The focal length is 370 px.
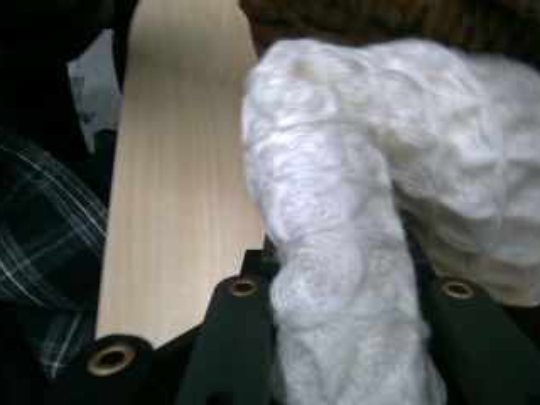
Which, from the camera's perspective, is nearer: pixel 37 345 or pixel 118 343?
pixel 118 343

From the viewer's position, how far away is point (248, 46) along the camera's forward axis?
0.891ft

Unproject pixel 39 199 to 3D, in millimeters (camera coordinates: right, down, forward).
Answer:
(-143, -2, 236)

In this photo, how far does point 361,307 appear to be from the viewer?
0.199ft

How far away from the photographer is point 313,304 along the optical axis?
0.06 m

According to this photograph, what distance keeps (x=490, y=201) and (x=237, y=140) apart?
0.543 ft

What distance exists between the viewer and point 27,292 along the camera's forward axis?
21.8 centimetres

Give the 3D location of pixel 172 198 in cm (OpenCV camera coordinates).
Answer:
(-5.3, -0.2, 20.5)

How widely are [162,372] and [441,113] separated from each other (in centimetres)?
7.6

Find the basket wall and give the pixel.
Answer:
(407, 21)

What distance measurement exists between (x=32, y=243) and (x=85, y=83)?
140.9cm

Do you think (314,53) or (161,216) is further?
(161,216)

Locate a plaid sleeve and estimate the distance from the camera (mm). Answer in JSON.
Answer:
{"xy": [12, 253], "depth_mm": 218}

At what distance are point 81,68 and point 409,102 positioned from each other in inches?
65.85

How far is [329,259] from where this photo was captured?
0.07 m

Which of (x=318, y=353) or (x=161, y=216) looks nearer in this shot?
(x=318, y=353)

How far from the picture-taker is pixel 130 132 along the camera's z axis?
23.5 centimetres

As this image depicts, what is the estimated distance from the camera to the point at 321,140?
0.08 metres

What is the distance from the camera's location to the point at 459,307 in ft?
0.22

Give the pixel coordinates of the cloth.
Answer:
[407, 184]
